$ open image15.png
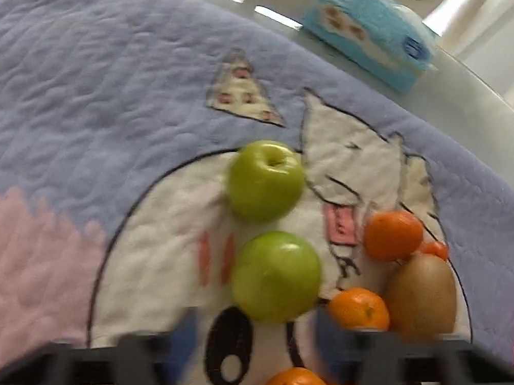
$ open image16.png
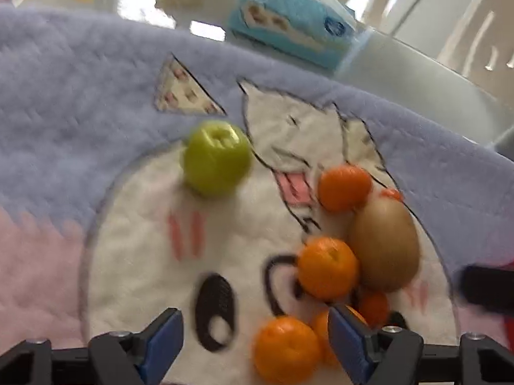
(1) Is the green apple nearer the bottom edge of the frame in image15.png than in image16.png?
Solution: Yes
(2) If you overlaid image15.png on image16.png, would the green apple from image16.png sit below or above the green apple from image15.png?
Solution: Above
